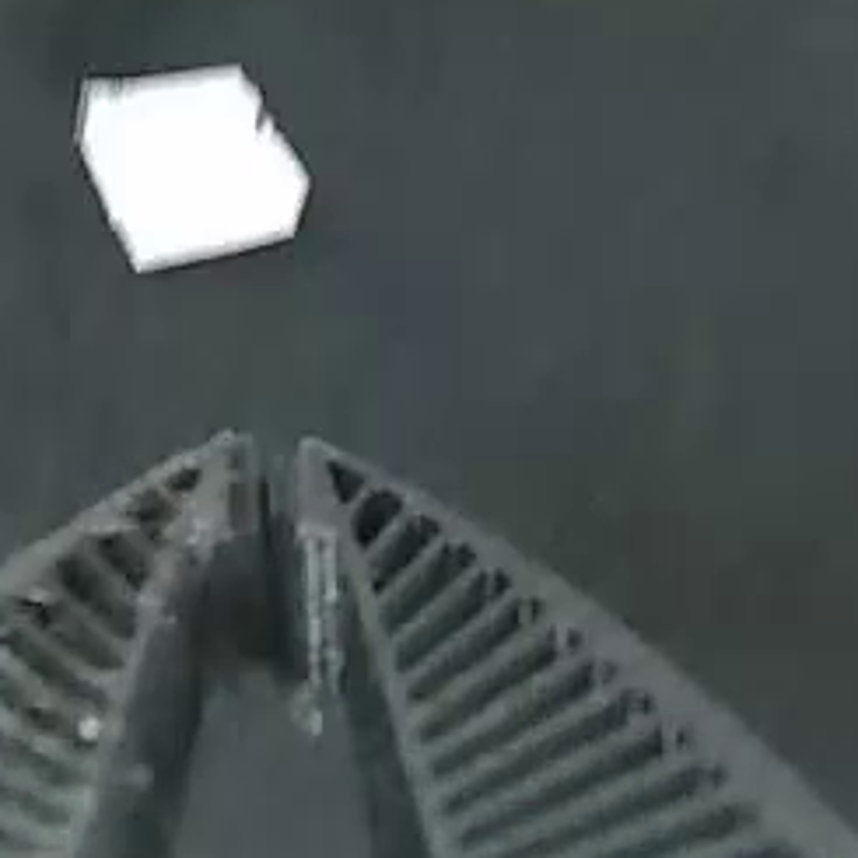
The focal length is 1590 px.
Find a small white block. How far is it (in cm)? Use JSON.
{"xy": [190, 166], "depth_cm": 21.5}
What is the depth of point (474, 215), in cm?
21.9
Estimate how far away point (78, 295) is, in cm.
20.5
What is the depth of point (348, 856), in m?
0.185
